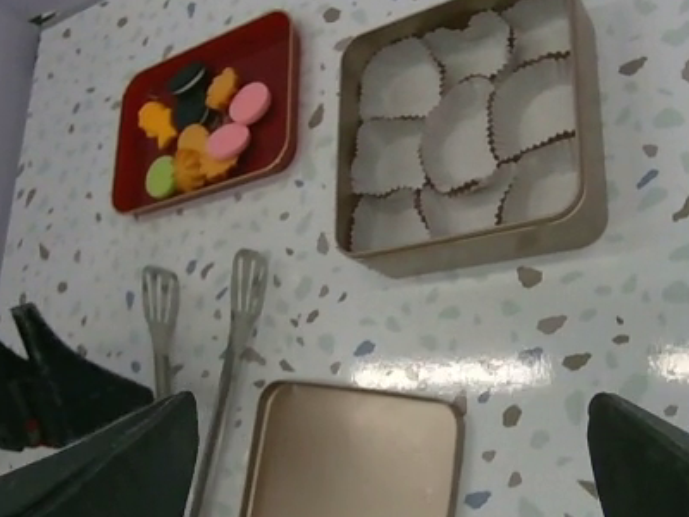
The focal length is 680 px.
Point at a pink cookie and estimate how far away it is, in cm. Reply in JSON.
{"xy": [252, 100], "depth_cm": 63.6}
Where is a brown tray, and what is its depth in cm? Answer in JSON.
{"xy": [352, 483], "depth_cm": 51.1}
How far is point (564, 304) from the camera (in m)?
0.458
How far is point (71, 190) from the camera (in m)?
0.787
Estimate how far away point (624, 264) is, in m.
0.442
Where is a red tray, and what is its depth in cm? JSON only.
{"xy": [259, 49], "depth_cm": 66.6}
